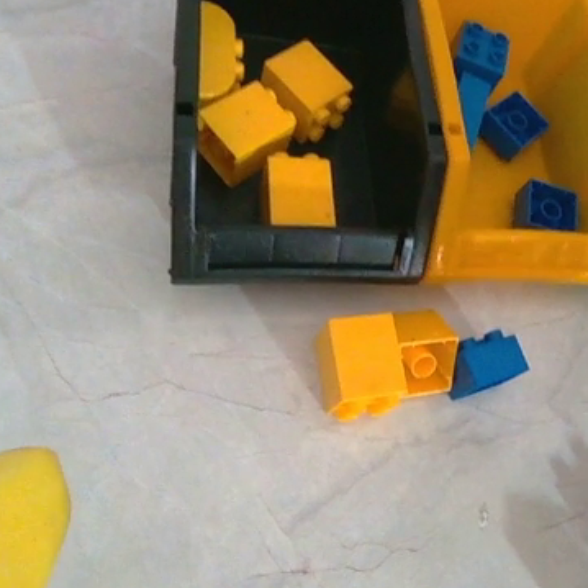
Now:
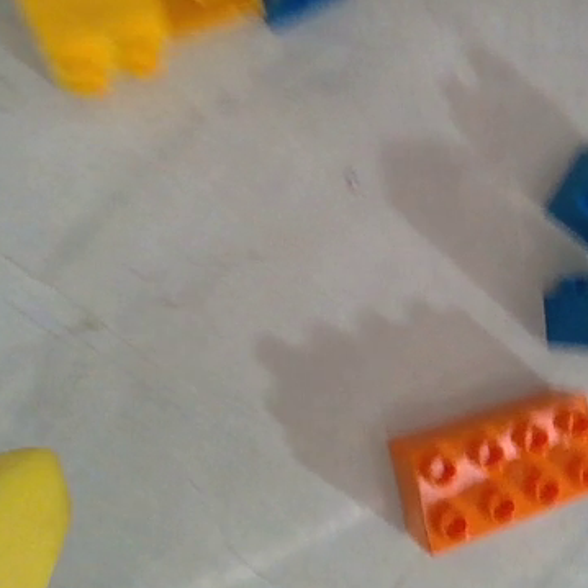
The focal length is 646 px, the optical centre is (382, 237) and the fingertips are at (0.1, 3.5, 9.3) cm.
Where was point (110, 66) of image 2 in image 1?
[363, 408]
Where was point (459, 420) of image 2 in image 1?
out of view
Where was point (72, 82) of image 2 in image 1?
[339, 413]
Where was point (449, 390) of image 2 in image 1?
out of view
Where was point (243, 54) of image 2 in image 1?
[431, 410]
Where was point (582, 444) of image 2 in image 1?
out of view
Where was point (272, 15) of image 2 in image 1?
[454, 391]
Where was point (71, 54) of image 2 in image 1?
[350, 401]
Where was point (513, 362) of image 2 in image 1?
out of view
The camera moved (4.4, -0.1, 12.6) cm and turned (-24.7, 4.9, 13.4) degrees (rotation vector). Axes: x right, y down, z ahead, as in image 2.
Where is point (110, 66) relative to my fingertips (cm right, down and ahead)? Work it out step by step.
In image 1: (363, 408)
Lens distortion: small
Corrected for the turn = (363, 408) rotated by (24.7, -4.9, -13.4) degrees = (315, 133)
Parallax in x = 315 - 110 = 205 px
Pixels from centre = 315 - 382 = -67 px
Depth = (focal length * move right - pixels from centre * move ahead) / parallax = (646 * 4.4 - (-67) * 12.6) / 205 = (2842.4 - (-844.2)) / 205 = 3686.6 / 205 = 18.0 cm
Right of the camera = (x - centre x) * depth / focal length = (110 - 382) * 18.0 / 646 = -7.6 cm
Down from the camera = (y - centre y) * depth / focal length = (66 - 237) * 18.0 / 646 = -4.8 cm
From the fingertips = (right, down, depth) - fingertips = (-7.6, -4.8, 18.0) - (0.1, 3.5, 9.3) = (-7.7, -8.3, 8.7) cm
If I closed now, would that point be between the fingertips? no
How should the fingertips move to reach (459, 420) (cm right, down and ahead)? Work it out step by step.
In image 1: out of view, so can't triangulate
Depth: about 21.3 cm
Right of the camera = (x - centre x) * depth / focal length = (459 - 382) * 21.3 / 646 = 2.5 cm
Down from the camera = (y - centre y) * depth / focal length = (420 - 237) * 21.3 / 646 = 6.0 cm
From the fingertips = (right, down, depth) - fingertips = (2.5, 6.0, 21.3) - (0.1, 3.5, 9.3) = (2.4, 2.5, 12.0) cm
If I closed now, would that point be between the fingertips? no
